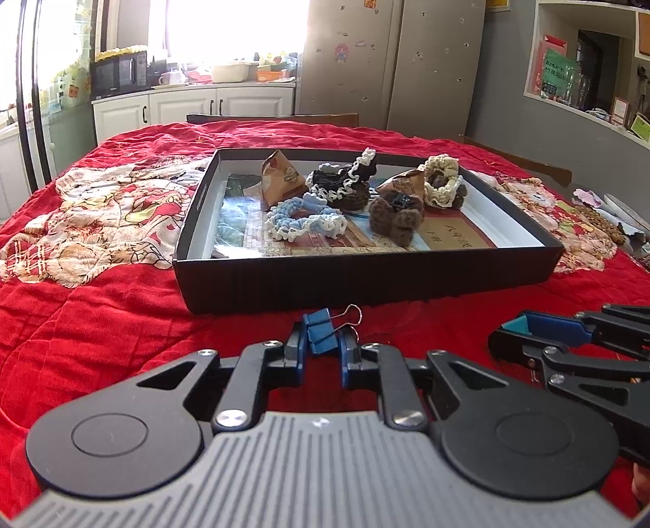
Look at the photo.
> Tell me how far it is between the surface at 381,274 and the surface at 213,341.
11 cm
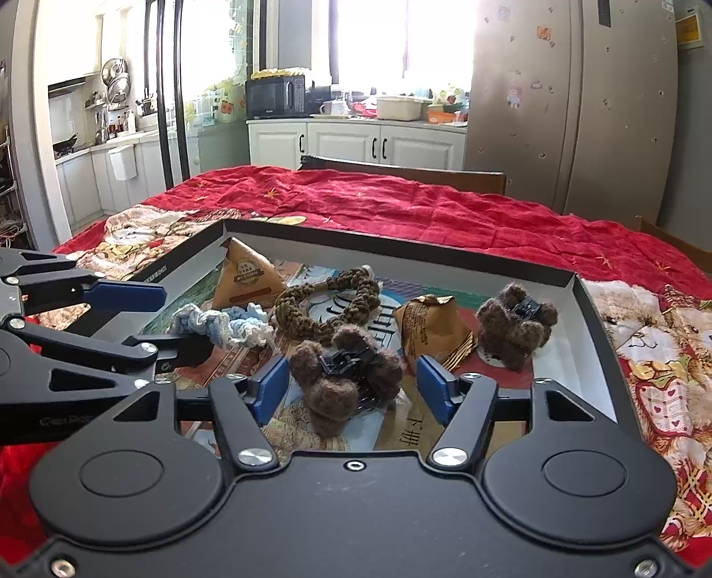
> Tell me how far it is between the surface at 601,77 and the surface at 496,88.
46 cm
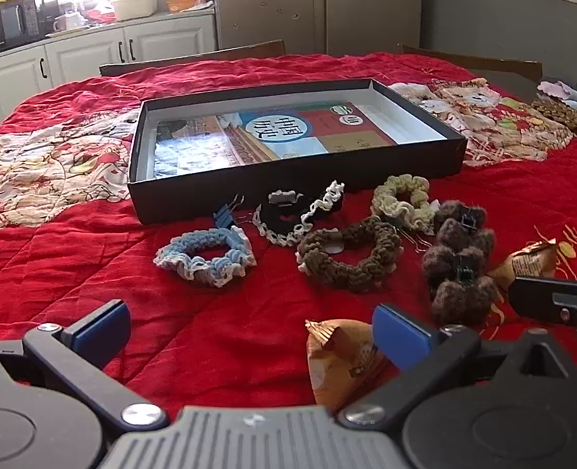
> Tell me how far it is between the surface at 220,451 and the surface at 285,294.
19 cm
